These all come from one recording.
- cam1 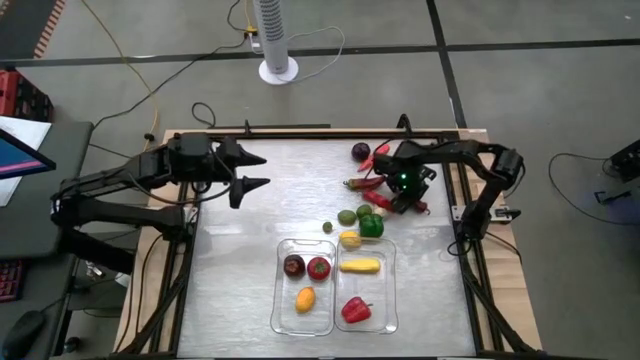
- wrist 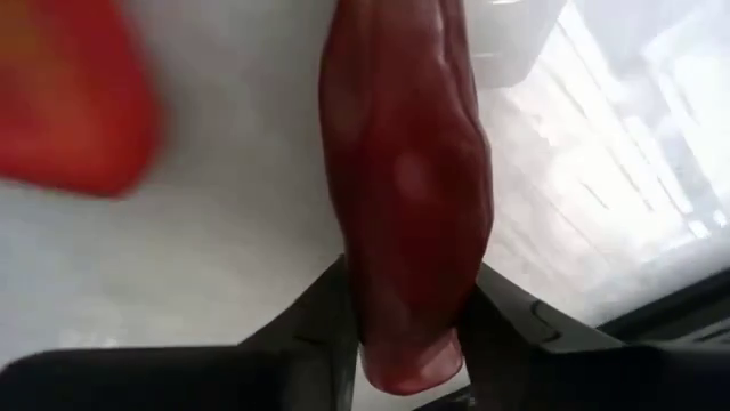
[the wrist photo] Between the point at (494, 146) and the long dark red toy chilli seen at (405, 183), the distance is 5.7 cm.
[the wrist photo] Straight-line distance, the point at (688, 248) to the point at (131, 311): 24.4 cm.
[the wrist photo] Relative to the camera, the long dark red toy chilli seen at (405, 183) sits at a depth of 7.4 cm.
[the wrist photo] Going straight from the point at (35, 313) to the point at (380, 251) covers 15.4 cm.
